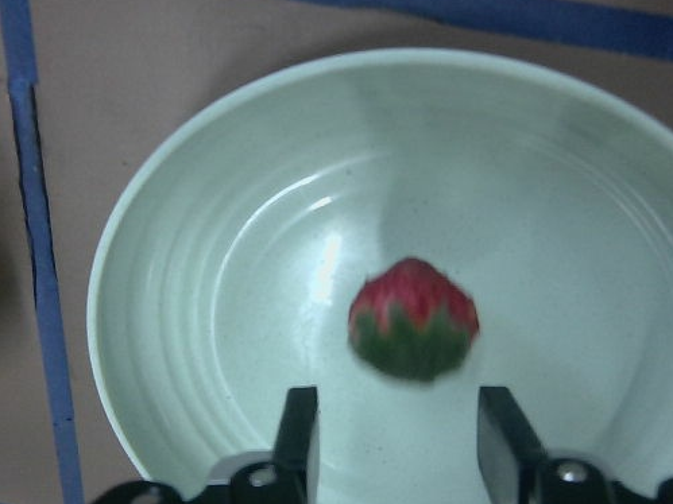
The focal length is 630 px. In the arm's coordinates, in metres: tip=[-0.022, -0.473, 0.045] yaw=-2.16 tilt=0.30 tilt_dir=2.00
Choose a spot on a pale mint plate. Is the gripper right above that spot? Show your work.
Pale mint plate: pixel (615, 267)
Where the gripper would land: (408, 374)
Offset right in the picture ≈ 0.053 m
Offset up in the picture ≈ 0.030 m
Picture right, in the arm's axes = (cos(yaw), sin(yaw)) = (cos(-2.16), sin(-2.16)) = (-0.556, -0.831)
Picture up, in the arm's axes = (-sin(yaw), cos(yaw)) = (0.831, -0.556)
Move = offset right × picture right + offset up × picture up = 0.053 × (-0.556, -0.831) + 0.030 × (0.831, -0.556) = (-0.005, -0.061) m
Goal = tip + move = (-0.022, -0.473) + (-0.005, -0.061) = (-0.027, -0.534) m
Length of the move = √((-0.005)² + (-0.061)²) = 0.061 m
Lined up (within 0.02 m)? 0.061 ≥ 0.02, so no
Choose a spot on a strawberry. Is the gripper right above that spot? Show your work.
Strawberry: pixel (414, 324)
Where the gripper would land: (408, 374)
Offset right in the picture ≈ 0.001 m
Offset up in the picture ≈ 0.016 m
Picture right, in the arm's axes = (cos(yaw), sin(yaw)) = (cos(-2.16), sin(-2.16)) = (-0.556, -0.831)
Picture up, in the arm's axes = (-sin(yaw), cos(yaw)) = (0.831, -0.556)
Move = offset right × picture right + offset up × picture up = 0.001 × (-0.556, -0.831) + 0.016 × (0.831, -0.556) = (0.013, -0.010) m
Goal = tip + move = (-0.022, -0.473) + (0.013, -0.010) = (-0.009, -0.483) m
Length of the move = √(0.013² + (-0.010)²) = 0.016 m
Lined up (within 0.02 m)? 0.016 < 0.02, so yes
